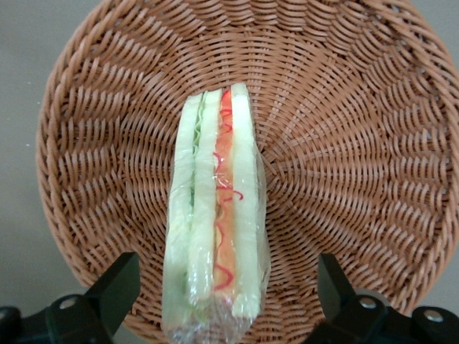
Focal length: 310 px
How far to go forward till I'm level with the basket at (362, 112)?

That'd be 3 inches.

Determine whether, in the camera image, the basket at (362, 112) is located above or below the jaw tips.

The basket at (362, 112) appears above the jaw tips in the camera image.

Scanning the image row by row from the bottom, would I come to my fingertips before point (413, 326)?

No.

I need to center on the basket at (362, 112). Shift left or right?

Right.

